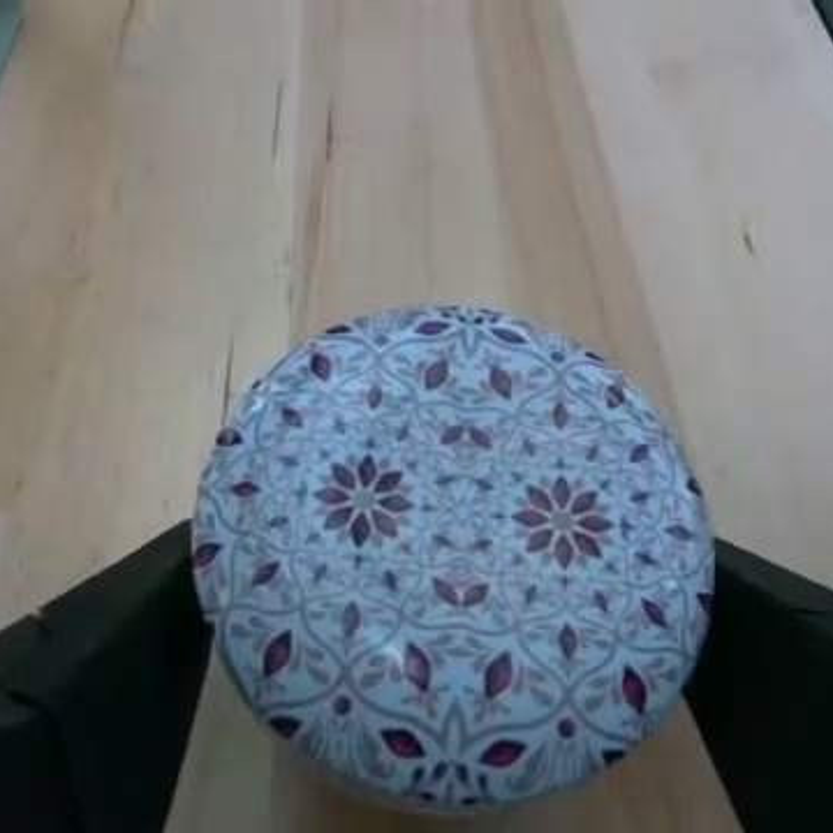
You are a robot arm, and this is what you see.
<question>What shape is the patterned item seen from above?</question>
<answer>It looks round.</answer>
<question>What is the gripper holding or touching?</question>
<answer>The black fingers appear to be gripping a round object with a floral pattern.</answer>
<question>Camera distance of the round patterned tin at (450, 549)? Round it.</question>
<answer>Around 8 centimetres</answer>
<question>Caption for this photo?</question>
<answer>Floral-patterned round object between black gripper fingers</answer>
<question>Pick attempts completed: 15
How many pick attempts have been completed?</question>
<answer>15 pick attempts have been completed.</answer>
